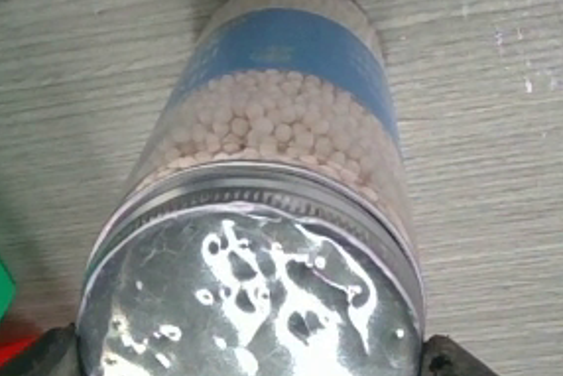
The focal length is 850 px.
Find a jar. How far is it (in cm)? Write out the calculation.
Pixel: (250, 302)
Edge pixels: (105, 230), (408, 230)
Size in pixels = 408 - 105 = 303 px
Real size: about 4.9 cm
Depth = focal length * real size / size in pixels = 850 * 4.9 / 303 = 13.7 cm
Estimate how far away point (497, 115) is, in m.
0.269
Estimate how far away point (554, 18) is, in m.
0.253
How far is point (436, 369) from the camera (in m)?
0.123
